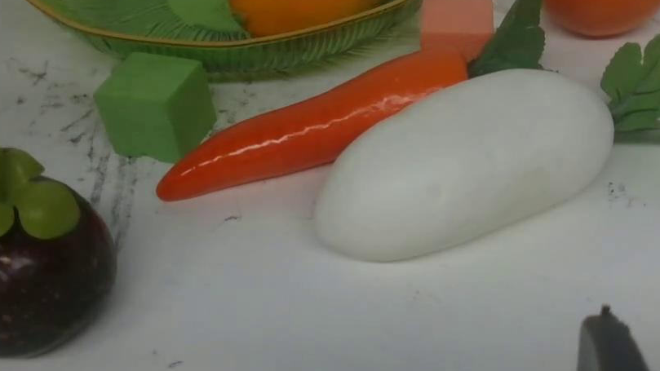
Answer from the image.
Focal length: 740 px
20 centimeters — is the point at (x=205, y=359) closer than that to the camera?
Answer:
No.
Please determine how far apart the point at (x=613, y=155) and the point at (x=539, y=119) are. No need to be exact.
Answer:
Approximately 6 centimeters.
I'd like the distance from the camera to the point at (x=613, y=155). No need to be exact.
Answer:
The depth is 32 centimeters.
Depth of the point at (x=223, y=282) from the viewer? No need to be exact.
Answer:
Looks like 29 centimeters.
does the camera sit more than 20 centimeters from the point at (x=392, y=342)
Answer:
Yes.
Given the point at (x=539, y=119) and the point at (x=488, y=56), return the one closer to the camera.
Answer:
The point at (x=539, y=119), by the look of it.
